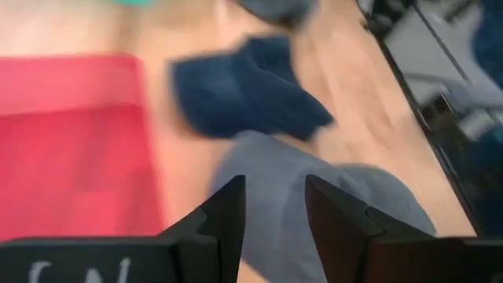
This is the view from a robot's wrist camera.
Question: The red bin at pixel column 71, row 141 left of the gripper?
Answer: Yes

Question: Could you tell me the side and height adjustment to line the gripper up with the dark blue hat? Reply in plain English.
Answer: In the wrist camera view, aligning the jaws with the dark blue hat takes a move of 1.8 centimeters to the left and 1.2 centimeters up.

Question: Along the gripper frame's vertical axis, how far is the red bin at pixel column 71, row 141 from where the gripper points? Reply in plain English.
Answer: For the arm to point straight at the red bin at pixel column 71, row 141, its up/down shift in the gripper's own frame is 3.4 centimeters down.

